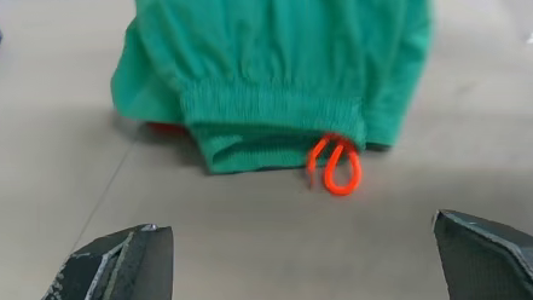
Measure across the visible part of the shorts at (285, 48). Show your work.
Actual size ≈ 23.1 cm
Endpoints: (123, 48), (428, 48)
Size in pixels = 428 − 123 = 305 px
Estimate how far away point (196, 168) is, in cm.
37.4
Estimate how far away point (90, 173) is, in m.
0.395
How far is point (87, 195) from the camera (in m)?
0.372
